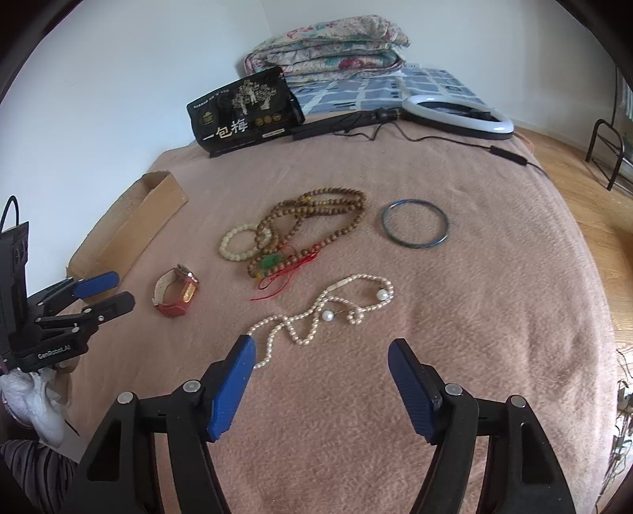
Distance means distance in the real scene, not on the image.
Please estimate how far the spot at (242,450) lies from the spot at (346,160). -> Close to 36.5 cm.
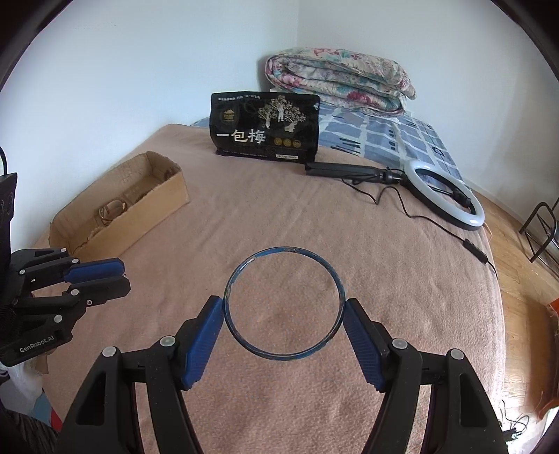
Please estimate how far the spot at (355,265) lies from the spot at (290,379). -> Close to 16.5 cm.
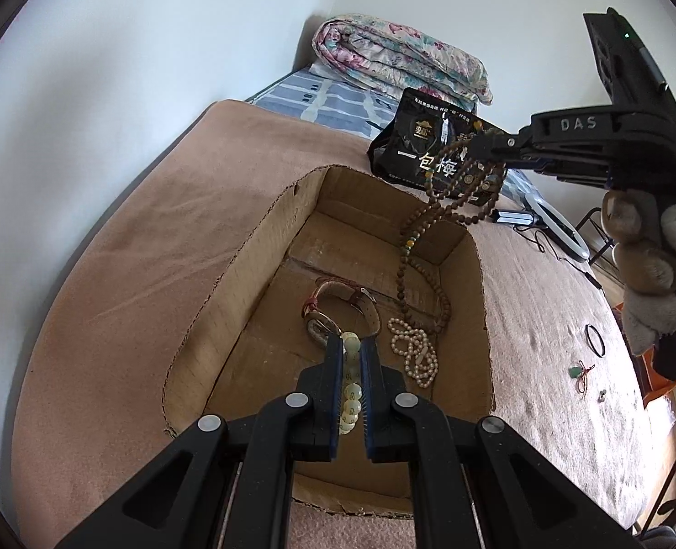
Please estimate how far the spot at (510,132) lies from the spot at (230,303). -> Close to 188.4 cm.
